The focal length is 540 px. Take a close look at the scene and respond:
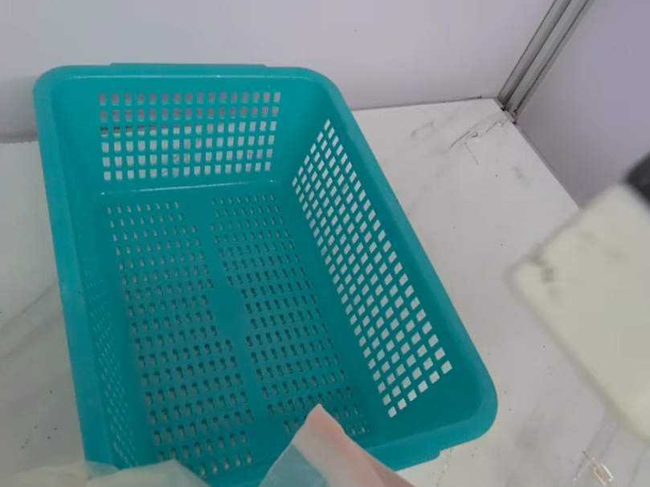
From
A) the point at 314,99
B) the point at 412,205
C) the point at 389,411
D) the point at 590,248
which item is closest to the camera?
the point at 590,248

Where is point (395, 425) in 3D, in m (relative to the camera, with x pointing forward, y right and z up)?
(0.431, 0.056, -0.140)

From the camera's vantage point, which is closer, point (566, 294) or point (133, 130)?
point (566, 294)

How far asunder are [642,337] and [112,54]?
560 mm

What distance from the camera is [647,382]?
0.077m

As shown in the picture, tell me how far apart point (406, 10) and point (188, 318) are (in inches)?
17.02

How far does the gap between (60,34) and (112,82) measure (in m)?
0.101

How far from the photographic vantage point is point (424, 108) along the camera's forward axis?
2.486 feet

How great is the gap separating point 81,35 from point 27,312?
25.4 centimetres

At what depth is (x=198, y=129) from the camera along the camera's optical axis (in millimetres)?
513

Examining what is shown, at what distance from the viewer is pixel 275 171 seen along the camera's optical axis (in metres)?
0.574

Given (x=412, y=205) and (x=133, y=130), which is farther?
(x=412, y=205)

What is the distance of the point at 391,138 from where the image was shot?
2.289 ft

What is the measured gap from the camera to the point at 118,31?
1.741 feet

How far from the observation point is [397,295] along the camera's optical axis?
1.442ft

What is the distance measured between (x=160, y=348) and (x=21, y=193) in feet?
0.638

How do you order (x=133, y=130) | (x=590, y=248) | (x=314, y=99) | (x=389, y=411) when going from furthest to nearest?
(x=314, y=99) > (x=133, y=130) > (x=389, y=411) > (x=590, y=248)

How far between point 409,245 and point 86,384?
0.256 m

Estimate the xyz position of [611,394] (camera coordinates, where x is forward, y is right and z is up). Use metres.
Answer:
(0.079, 0.041, -0.021)

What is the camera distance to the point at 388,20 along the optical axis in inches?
26.45

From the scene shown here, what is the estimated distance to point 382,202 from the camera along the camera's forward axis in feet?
1.501

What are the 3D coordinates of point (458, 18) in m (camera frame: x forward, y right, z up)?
(0.724, 0.160, 0.254)

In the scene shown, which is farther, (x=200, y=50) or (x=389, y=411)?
(x=200, y=50)
